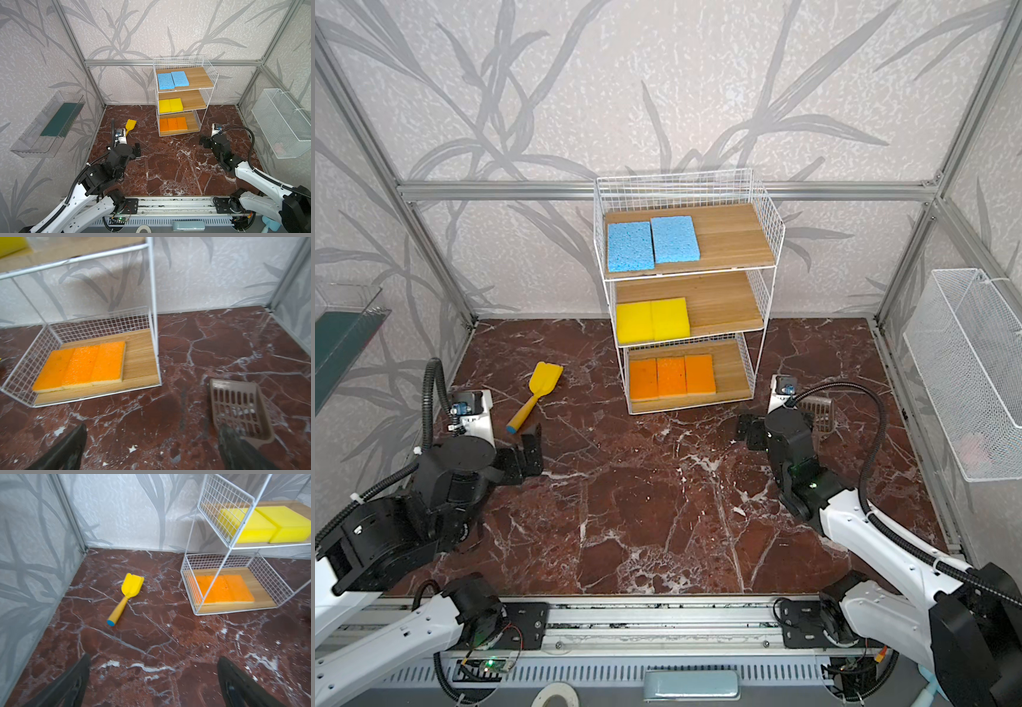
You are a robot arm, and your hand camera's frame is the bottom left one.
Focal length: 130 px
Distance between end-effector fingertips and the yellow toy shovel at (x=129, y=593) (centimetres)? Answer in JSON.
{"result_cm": 39}
